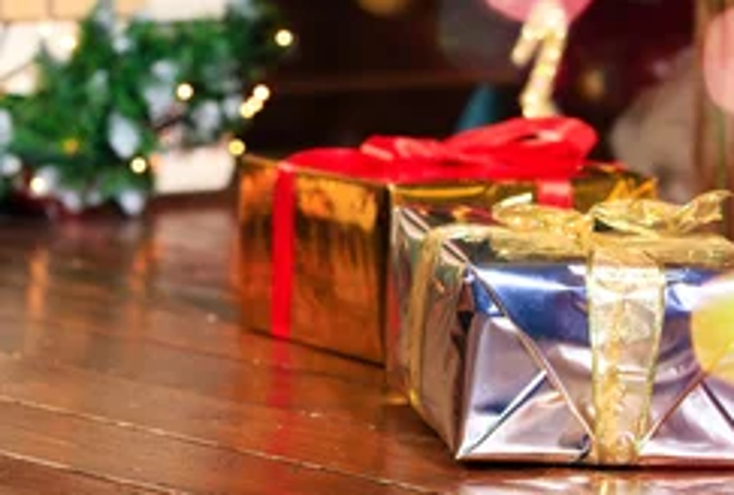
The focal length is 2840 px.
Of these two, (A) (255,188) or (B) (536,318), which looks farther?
(A) (255,188)

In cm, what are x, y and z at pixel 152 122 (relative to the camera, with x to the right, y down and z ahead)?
(-36, -21, 480)

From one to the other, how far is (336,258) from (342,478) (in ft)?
2.17

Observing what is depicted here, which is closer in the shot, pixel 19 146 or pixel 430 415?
pixel 430 415

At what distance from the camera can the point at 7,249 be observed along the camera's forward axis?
172 inches

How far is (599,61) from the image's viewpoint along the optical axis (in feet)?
17.3

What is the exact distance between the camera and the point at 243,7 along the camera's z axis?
495 cm

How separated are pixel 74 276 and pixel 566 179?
917mm

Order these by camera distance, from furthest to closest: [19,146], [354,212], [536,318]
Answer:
[19,146] > [354,212] > [536,318]

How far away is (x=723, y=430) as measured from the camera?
9.64 feet

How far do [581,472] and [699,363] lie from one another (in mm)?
164

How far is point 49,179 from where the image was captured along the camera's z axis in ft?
15.2

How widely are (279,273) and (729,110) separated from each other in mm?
631

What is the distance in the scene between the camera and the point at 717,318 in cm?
290

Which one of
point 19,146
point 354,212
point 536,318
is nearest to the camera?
point 536,318

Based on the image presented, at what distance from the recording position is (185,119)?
15.9ft

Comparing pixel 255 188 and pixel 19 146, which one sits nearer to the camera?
pixel 255 188

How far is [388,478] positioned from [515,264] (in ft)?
0.83

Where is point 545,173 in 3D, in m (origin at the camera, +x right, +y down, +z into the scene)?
(0.22, -0.09, 3.53)

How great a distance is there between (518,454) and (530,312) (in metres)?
0.16

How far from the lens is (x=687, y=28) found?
5297 mm

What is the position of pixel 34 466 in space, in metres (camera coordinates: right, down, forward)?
(-0.34, 0.22, 2.89)

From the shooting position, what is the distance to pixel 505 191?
3.44 meters
